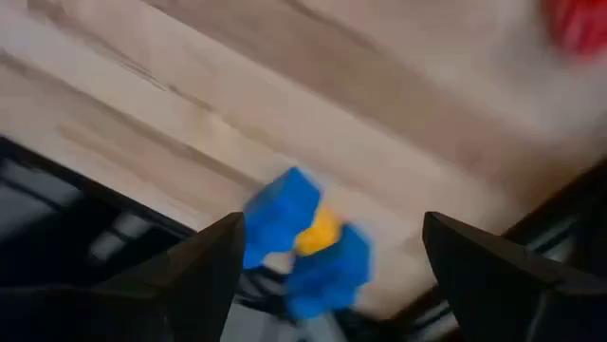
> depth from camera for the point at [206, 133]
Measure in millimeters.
about 238 mm
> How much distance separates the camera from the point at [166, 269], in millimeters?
about 65 mm
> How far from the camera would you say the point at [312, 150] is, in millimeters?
about 223 mm
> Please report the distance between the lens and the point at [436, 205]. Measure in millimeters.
about 224 mm
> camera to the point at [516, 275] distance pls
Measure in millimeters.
about 66 mm
